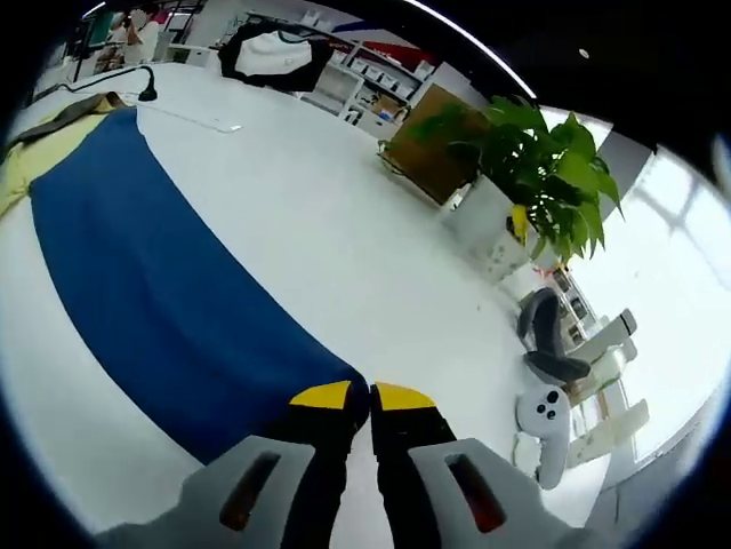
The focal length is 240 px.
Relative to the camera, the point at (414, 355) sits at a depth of 0.172 meters.
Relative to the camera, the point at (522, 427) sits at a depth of 0.172 meters.
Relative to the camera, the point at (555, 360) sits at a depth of 0.242 meters.
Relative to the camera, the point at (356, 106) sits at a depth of 2.153 meters.
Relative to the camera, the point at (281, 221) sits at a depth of 0.188 meters.
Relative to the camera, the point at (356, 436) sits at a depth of 0.107 meters.
